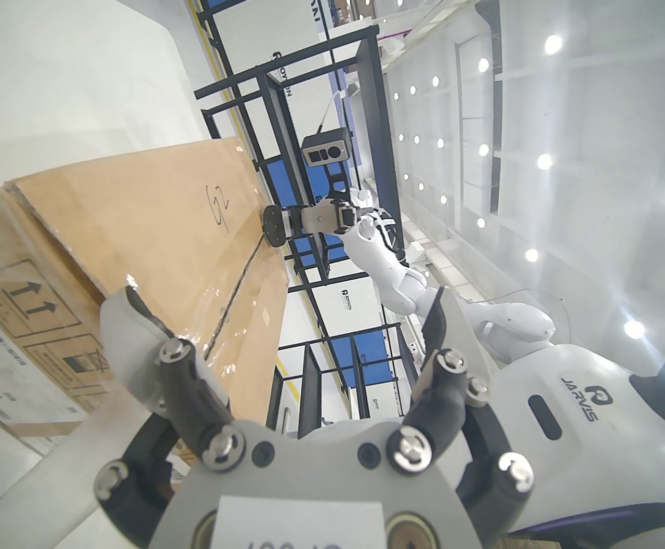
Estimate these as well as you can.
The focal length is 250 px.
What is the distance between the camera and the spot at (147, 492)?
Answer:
6.4 cm.
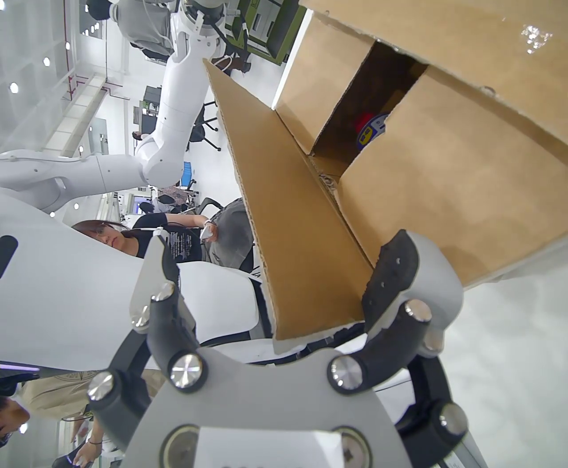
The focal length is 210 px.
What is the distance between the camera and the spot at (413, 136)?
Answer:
13.2 cm.
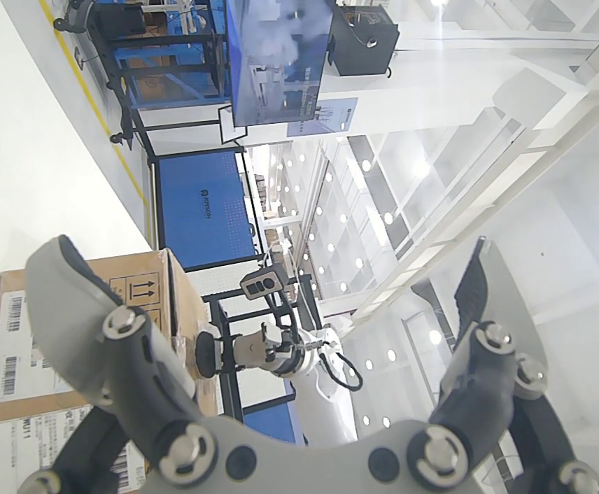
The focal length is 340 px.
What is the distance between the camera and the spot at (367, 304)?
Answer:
623.8 cm.
